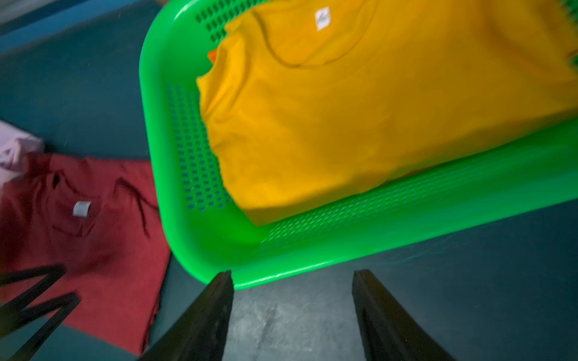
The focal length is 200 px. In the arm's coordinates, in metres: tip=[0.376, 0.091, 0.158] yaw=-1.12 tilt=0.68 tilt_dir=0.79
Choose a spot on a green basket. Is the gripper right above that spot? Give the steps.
Green basket: pixel (522, 177)
Spot straight below the gripper: (309, 261)
Offset right in the image ≈ 0.146 m
Offset up in the image ≈ 0.057 m
Image right, in the arm's axes = (cos(yaw), sin(yaw)) = (cos(-1.12), sin(-1.12)) = (0.436, -0.900)
Image up, in the arm's axes = (-sin(yaw), cos(yaw)) = (0.900, 0.436)
Move = offset right * image right + offset up * image up = 0.146 * (0.436, -0.900) + 0.057 * (0.900, 0.436) = (0.115, -0.107) m
New position = tip + move = (0.376, 0.091) + (0.115, -0.107) = (0.491, -0.016) m
Distance to move = sqrt(0.115^2 + (-0.107)^2) = 0.157 m
Lined up (within 0.02 m)? 0.157 >= 0.02, so no
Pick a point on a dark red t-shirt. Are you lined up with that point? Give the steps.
Dark red t-shirt: pixel (111, 247)
Spot straight below the gripper: (309, 261)
Offset right in the image ≈ -0.301 m
Offset up in the image ≈ -0.015 m (measured parallel to the ground, though from here the point appears above the landing spot)
Image right, in the arm's axes = (cos(yaw), sin(yaw)) = (cos(-1.12), sin(-1.12)) = (0.436, -0.900)
Image up, in the arm's axes = (-sin(yaw), cos(yaw)) = (0.900, 0.436)
Move = offset right * image right + offset up * image up = -0.301 * (0.436, -0.900) + (-0.015) * (0.900, 0.436) = (-0.145, 0.264) m
New position = tip + move = (0.376, 0.091) + (-0.145, 0.264) = (0.231, 0.355) m
Distance to move = sqrt((-0.145)^2 + 0.264^2) = 0.301 m
Lined up (within 0.02 m)? 0.301 >= 0.02, so no
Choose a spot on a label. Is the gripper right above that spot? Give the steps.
Label: pixel (322, 14)
Spot straight below the gripper: (309, 261)
Offset right in the image ≈ 0.011 m
Offset up in the image ≈ 0.230 m
Image right, in the arm's axes = (cos(yaw), sin(yaw)) = (cos(-1.12), sin(-1.12)) = (0.436, -0.900)
Image up, in the arm's axes = (-sin(yaw), cos(yaw)) = (0.900, 0.436)
Move = offset right * image right + offset up * image up = 0.011 * (0.436, -0.900) + 0.230 * (0.900, 0.436) = (0.212, 0.090) m
New position = tip + move = (0.376, 0.091) + (0.212, 0.090) = (0.588, 0.181) m
Distance to move = sqrt(0.212^2 + 0.090^2) = 0.230 m
Lined up (within 0.02 m)? 0.230 >= 0.02, so no
